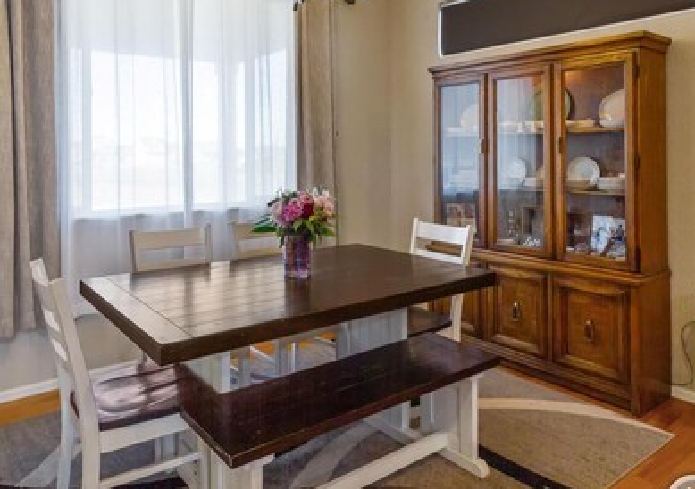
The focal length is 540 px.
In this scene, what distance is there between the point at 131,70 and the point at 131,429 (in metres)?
1.99

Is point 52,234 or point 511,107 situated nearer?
point 52,234

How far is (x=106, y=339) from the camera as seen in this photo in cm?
310

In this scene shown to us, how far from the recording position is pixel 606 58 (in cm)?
270

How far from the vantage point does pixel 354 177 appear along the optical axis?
4136mm

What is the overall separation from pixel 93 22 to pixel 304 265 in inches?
71.1

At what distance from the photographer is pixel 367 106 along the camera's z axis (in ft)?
13.6

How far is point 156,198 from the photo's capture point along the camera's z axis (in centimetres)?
306

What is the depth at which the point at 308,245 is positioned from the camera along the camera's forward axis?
2.26 metres

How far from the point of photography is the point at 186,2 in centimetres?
300

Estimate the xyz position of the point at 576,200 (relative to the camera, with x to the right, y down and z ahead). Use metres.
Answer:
(1.24, -0.25, 3.04)

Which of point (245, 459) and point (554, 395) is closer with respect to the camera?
point (245, 459)

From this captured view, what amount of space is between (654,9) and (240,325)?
2.76 meters

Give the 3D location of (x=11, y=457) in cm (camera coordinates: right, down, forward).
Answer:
(-141, 88, 229)

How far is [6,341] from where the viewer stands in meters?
2.73

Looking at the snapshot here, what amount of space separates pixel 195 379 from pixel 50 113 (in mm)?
1601

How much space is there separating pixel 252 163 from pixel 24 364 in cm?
170

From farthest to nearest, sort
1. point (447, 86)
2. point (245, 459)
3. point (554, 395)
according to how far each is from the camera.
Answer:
1. point (447, 86)
2. point (554, 395)
3. point (245, 459)

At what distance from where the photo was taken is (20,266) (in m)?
2.61

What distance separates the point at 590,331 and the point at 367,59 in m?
2.47

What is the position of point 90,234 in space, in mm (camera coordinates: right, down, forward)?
(-1422, -58, 2905)

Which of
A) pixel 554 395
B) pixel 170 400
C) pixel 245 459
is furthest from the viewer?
pixel 554 395

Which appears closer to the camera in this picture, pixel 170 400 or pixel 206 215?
pixel 170 400
